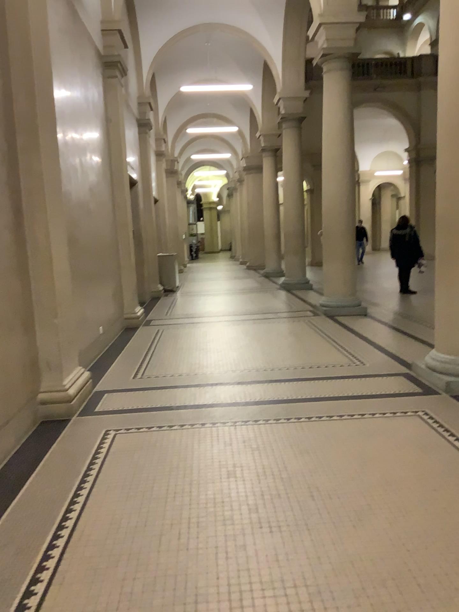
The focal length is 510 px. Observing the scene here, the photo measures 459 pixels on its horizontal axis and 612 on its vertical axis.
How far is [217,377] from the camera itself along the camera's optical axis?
493cm

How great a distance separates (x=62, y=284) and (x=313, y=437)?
7.72ft

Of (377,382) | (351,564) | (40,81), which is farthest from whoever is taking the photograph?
(377,382)

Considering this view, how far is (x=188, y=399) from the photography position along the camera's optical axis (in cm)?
437

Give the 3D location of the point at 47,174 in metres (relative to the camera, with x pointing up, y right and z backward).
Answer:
(0.99, -1.43, -4.02)

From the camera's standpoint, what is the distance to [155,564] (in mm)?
2189

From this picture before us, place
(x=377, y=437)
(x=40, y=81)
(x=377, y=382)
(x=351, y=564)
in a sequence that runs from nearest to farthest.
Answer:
(x=351, y=564) → (x=377, y=437) → (x=40, y=81) → (x=377, y=382)

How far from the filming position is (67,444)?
351cm

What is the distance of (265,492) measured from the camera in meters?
2.75

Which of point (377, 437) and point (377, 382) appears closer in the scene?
point (377, 437)

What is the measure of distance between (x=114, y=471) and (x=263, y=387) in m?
1.84

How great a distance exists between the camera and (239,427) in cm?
369

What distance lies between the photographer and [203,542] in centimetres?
232

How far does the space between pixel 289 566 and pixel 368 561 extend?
33 centimetres

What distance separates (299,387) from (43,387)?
7.13 feet

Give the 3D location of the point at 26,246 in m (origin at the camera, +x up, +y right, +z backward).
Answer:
(0.40, -1.52, -3.81)

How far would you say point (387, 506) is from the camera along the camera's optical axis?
2.55m

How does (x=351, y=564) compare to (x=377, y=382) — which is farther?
(x=377, y=382)

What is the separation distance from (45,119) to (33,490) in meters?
2.77

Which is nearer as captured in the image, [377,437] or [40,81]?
[377,437]

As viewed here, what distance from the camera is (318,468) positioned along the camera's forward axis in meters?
3.01

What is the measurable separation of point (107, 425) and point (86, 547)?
60.5 inches

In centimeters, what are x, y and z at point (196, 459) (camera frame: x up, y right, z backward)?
(-101, -20, -320)
